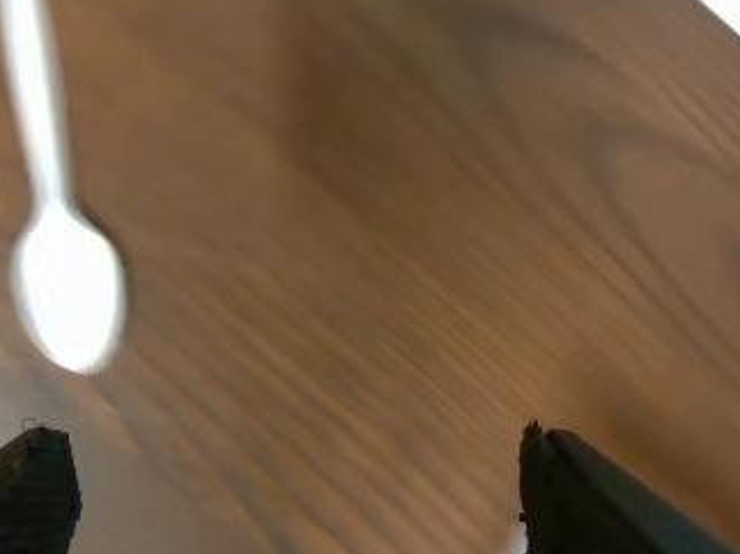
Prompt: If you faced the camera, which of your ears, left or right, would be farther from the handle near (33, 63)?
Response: left

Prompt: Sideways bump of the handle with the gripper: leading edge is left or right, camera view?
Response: left

